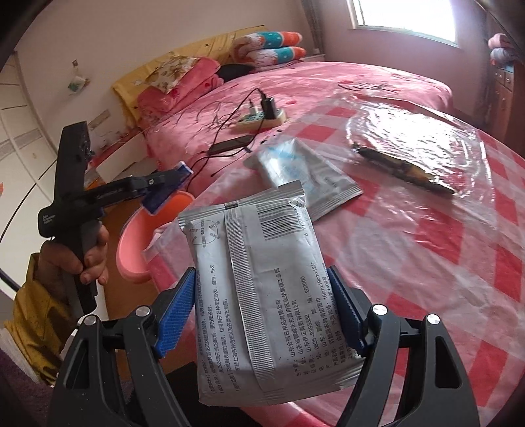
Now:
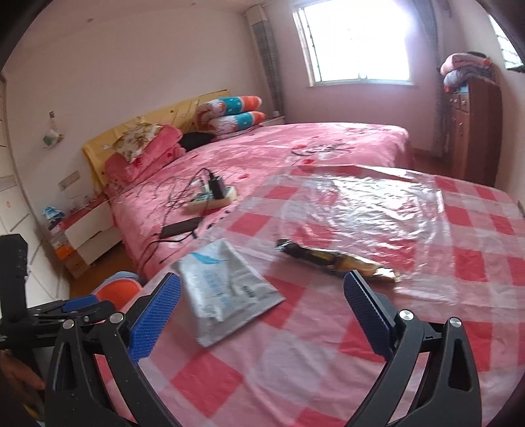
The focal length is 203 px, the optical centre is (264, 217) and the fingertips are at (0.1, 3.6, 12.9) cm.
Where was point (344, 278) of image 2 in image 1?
[411, 183]
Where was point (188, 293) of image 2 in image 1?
[271, 181]
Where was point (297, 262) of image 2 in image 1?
[370, 164]
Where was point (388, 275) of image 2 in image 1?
[447, 186]
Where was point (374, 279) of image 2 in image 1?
[436, 188]
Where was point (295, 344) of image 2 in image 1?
[377, 230]
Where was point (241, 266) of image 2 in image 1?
[319, 161]
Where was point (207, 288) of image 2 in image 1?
[289, 178]
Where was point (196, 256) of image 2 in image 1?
[272, 150]
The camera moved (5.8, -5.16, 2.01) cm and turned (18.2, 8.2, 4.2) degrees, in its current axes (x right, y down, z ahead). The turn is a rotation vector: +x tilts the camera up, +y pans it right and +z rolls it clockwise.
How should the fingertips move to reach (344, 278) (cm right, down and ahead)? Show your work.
Match in image 1: (411, 183)
Lens distortion: too large to triangulate
Estimated depth ~ 20.1 cm
Right of the camera ~ 8.7 cm
Down from the camera ~ 6.6 cm
Offset = (right, down, depth) - fingertips = (8.7, 6.6, 20.1) - (0.1, 3.6, 12.9) = (8.6, 3.0, 7.2) cm
Between the fingers? no
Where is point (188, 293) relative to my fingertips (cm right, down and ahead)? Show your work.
Match in image 1: (271, 181)
Lens distortion: too large to triangulate
Estimated depth ~ 19.7 cm
Right of the camera ~ -8.1 cm
Down from the camera ~ 8.2 cm
Offset = (right, down, depth) - fingertips = (-8.1, 8.2, 19.7) - (0.1, 3.6, 12.9) = (-8.2, 4.6, 6.8) cm
Between the fingers? no
